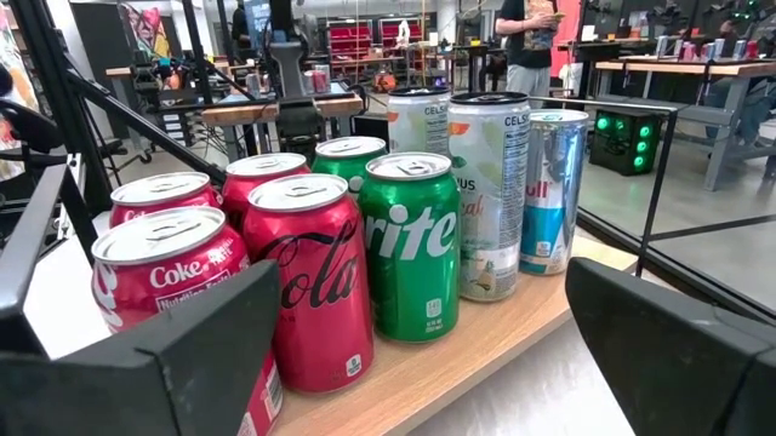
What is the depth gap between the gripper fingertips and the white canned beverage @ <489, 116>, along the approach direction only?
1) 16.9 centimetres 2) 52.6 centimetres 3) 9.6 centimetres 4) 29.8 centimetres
1

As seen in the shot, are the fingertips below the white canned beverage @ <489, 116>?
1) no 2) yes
2

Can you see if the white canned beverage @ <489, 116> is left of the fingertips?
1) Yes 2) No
2

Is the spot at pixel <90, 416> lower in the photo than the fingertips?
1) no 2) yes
2

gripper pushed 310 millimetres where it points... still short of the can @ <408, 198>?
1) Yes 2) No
2

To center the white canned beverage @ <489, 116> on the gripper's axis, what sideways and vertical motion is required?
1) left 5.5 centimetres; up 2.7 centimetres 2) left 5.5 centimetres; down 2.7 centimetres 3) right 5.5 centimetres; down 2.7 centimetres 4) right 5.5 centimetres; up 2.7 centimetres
4

